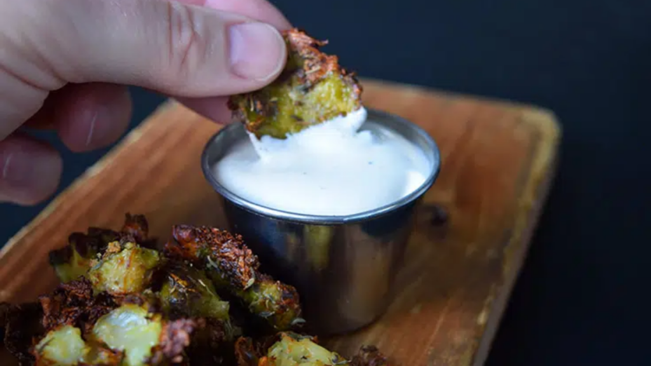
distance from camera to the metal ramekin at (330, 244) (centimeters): 27
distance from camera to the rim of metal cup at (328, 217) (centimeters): 26
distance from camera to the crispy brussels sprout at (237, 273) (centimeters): 27
